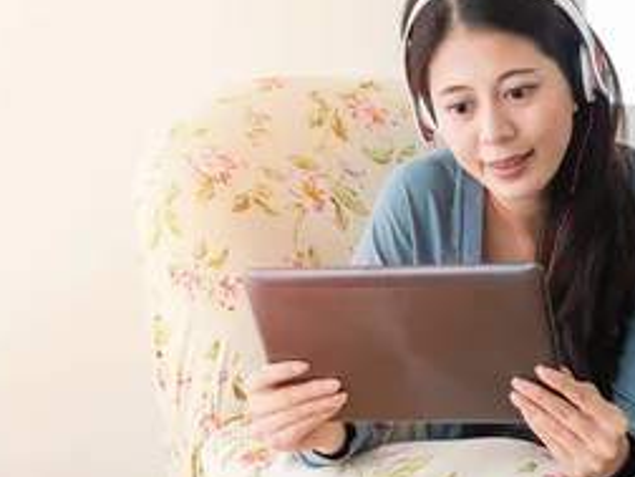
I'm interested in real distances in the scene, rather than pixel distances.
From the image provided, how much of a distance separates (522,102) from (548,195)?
13 cm

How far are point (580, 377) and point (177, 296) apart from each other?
1.55 feet

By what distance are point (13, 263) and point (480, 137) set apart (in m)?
1.22

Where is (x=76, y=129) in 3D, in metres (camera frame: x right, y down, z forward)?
(-0.39, -0.18, 2.59)

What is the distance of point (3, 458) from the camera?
2.60 meters

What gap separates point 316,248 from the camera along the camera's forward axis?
1.87 m

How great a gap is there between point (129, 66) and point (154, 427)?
1.92ft

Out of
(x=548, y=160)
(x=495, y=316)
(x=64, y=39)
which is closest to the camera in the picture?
(x=495, y=316)

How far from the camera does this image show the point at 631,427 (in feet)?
4.75

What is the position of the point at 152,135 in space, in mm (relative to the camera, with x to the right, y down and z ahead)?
(-267, -168, 2596)

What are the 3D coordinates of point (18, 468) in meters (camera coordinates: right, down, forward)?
(-0.48, 0.37, 2.61)

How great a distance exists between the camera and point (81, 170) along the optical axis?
259cm

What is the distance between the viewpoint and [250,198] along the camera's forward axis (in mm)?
1841

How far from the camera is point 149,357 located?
2.60 meters

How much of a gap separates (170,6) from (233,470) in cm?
119

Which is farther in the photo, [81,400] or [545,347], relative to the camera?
[81,400]

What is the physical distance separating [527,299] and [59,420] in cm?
145

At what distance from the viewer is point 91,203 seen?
259 centimetres

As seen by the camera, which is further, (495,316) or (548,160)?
(548,160)

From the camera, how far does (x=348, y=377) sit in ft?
4.63

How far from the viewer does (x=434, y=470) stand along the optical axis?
135cm

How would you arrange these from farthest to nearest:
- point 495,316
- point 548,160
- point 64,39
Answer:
point 64,39, point 548,160, point 495,316

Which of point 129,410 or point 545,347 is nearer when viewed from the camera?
point 545,347
